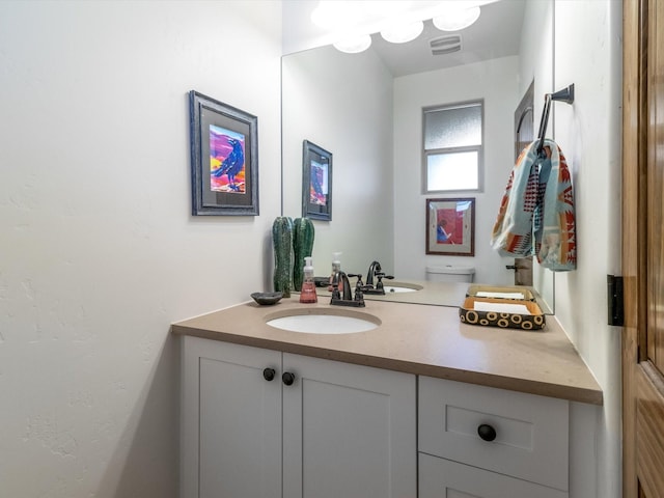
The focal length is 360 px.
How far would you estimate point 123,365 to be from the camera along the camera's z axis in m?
1.04

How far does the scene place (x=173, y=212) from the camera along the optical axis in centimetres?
118

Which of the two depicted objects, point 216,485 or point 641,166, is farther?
point 216,485

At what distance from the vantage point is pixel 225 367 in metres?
1.10

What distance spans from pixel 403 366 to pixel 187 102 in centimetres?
109

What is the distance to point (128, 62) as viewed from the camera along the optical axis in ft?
3.35

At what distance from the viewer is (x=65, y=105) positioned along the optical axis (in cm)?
88

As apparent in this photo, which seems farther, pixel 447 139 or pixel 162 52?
pixel 447 139

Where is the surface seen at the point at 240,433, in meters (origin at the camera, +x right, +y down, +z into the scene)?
(-0.28, 0.56, 1.08)

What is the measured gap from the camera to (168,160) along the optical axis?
1153 mm

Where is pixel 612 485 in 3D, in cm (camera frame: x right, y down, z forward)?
(50, 42, 63)

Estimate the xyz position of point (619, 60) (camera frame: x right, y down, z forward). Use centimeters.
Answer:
(49, -32, 60)

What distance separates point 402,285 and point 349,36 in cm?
116

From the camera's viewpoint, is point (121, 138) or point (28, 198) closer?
point (28, 198)

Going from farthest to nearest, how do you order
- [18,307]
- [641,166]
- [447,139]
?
[447,139] → [18,307] → [641,166]

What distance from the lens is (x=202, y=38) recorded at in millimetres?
1266

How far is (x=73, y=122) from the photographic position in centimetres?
90

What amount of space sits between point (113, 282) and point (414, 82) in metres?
1.37

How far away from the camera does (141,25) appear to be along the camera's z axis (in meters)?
1.06

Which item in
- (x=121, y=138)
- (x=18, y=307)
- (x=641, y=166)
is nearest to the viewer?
(x=641, y=166)

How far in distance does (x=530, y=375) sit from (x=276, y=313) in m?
0.87

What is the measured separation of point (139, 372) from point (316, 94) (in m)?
1.43

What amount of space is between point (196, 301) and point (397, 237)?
0.87 metres
